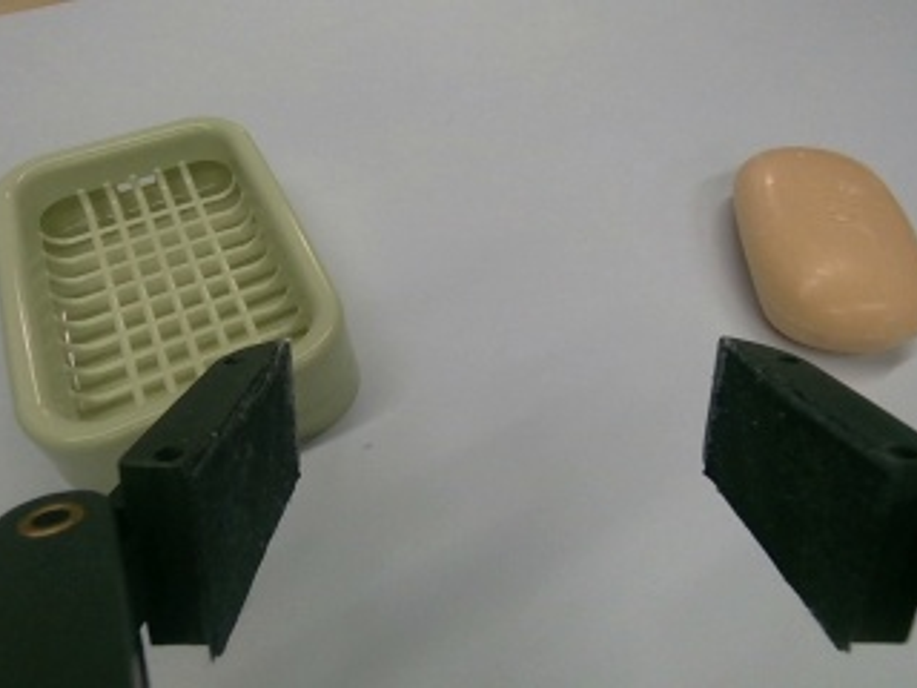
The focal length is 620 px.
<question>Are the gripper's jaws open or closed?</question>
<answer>Open</answer>
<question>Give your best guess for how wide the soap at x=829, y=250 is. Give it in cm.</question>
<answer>5.6 centimetres.</answer>
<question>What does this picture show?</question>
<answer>A light green soap dish with a grid inside and an orange-tan bar of soap sit on a pale surface, with dark gripper jaws in the foreground.</answer>
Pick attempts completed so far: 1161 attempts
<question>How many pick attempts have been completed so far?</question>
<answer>So far, 1161 pick attempts have been completed.</answer>
